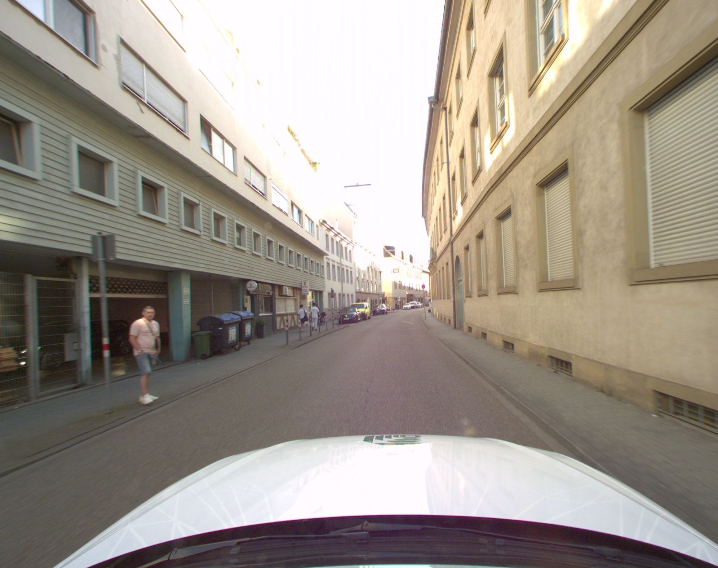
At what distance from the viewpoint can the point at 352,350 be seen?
11.6 m

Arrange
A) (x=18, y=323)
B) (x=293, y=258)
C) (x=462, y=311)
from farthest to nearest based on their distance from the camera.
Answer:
(x=293, y=258)
(x=462, y=311)
(x=18, y=323)

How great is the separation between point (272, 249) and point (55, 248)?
12.9 m

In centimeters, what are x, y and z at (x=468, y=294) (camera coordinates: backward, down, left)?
(-1494, 48, -483)

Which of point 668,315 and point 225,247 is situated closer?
point 668,315

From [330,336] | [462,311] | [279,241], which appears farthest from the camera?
[279,241]

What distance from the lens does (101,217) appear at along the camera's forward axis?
900 cm

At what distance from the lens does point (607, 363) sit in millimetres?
4858

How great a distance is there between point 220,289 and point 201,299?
1.06 metres

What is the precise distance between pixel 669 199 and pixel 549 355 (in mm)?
3833

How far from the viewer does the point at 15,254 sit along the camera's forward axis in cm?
858

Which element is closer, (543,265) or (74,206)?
(543,265)

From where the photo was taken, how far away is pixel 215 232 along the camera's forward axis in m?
14.6

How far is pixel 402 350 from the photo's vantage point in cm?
1122

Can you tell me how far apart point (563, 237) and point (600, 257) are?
156cm

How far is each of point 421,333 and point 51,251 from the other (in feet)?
45.9

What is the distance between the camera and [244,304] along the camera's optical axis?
16824 mm

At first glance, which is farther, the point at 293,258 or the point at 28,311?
the point at 293,258

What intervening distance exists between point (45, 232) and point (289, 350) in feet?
24.7

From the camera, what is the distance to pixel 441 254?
82.8ft

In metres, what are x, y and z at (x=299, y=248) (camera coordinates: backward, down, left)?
(-26.14, -2.54, 4.23)

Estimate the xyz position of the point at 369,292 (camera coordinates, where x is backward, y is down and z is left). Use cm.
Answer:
(-5853, 153, -198)

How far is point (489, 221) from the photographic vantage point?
10.8 meters
